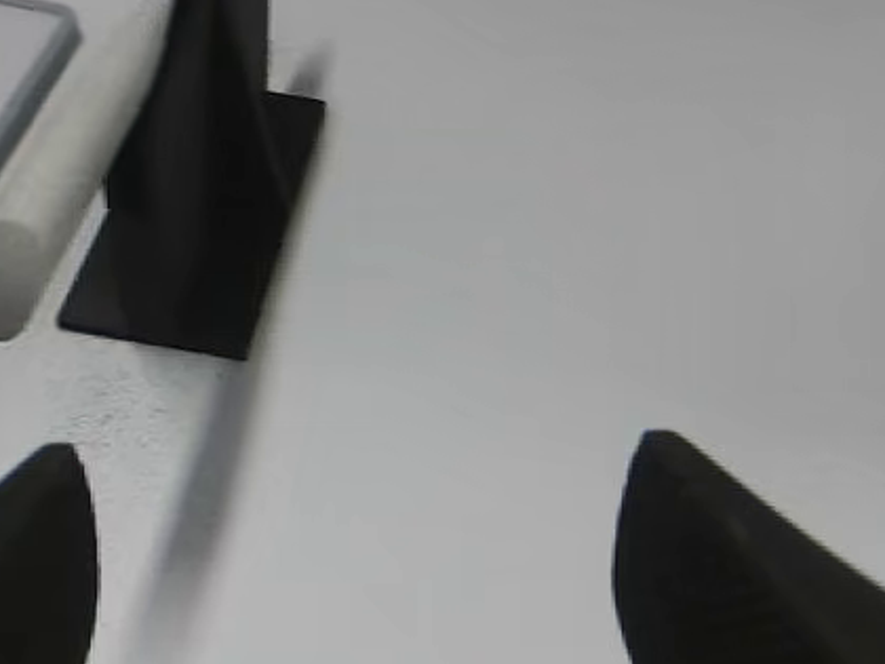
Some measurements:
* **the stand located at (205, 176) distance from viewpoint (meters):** 0.405
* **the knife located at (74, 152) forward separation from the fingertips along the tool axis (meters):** 0.168
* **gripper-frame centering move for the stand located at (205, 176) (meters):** 0.057 left; 0.048 down
